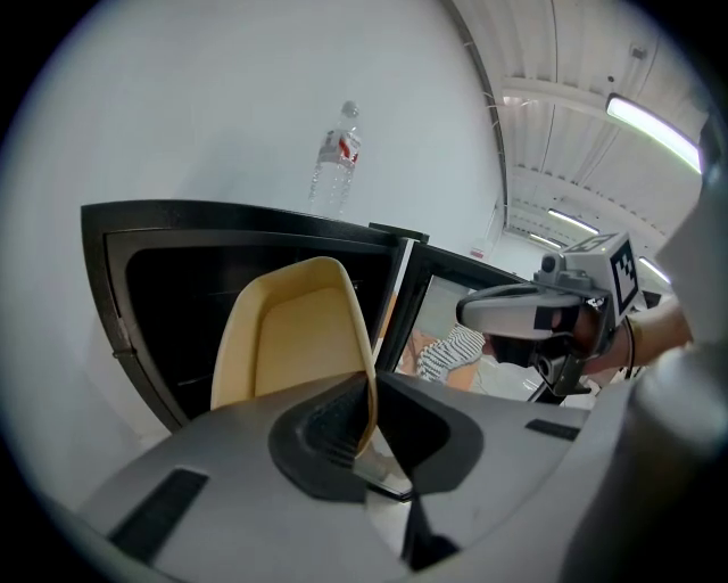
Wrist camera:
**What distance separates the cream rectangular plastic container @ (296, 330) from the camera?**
15.7 centimetres

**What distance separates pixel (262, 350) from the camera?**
15.5 centimetres

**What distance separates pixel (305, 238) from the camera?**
16.2 centimetres

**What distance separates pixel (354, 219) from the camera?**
64.5 centimetres

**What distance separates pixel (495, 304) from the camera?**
11.9 centimetres

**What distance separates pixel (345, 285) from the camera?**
14.0 centimetres

